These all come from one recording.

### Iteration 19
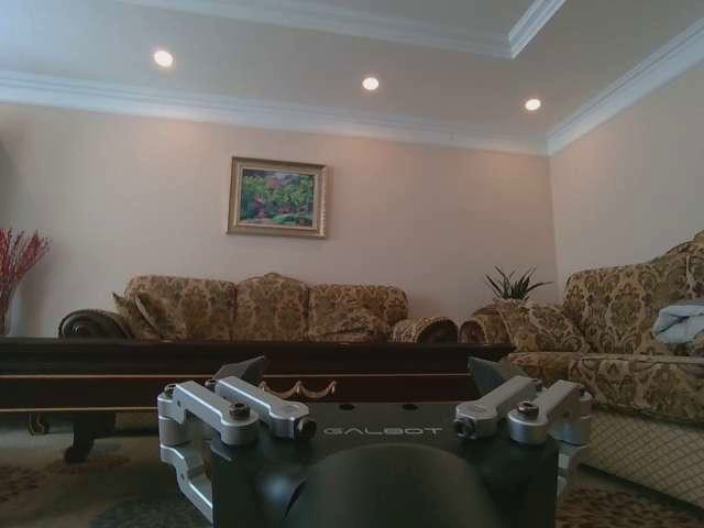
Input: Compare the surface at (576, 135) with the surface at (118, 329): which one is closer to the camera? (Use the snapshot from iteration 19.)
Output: surface at (118, 329)
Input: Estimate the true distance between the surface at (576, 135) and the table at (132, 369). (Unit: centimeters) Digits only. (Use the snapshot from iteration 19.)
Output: 393

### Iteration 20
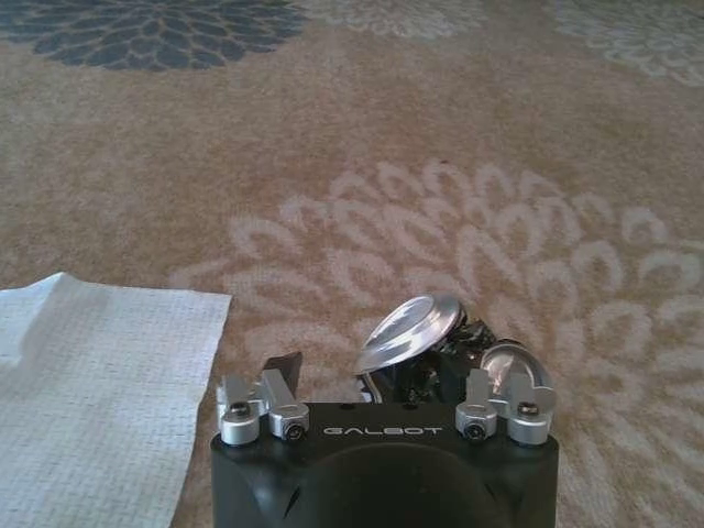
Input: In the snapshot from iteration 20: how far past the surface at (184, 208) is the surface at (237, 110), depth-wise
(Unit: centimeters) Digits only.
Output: 10
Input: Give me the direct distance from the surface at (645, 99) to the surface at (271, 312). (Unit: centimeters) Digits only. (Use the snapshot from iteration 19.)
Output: 311
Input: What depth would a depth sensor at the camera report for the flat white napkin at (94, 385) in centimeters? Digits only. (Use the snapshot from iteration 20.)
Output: 22
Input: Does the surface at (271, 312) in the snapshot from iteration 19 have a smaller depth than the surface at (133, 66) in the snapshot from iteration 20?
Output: no
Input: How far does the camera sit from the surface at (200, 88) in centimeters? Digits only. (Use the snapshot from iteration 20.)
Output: 43
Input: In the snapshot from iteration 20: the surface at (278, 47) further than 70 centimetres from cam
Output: no
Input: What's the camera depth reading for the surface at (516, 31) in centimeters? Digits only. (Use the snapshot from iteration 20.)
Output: 64
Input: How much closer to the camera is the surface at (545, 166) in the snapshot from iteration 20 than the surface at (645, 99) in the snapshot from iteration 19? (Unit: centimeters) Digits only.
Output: 267
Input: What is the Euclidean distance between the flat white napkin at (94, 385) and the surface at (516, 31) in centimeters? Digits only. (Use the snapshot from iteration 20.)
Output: 70
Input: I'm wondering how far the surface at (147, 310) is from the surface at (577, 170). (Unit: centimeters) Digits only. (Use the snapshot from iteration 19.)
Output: 358
